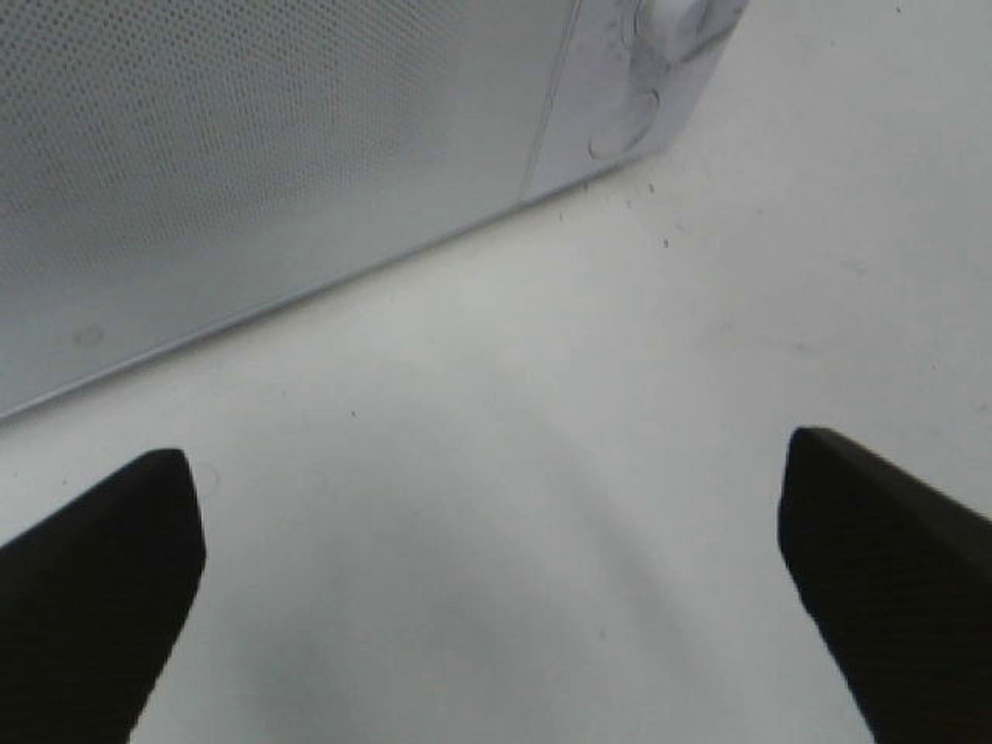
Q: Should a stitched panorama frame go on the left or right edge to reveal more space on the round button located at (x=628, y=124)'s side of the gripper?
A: Right
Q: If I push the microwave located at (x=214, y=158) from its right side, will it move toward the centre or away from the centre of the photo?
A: Away from the centre
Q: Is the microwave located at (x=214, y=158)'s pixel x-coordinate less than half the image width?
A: Yes
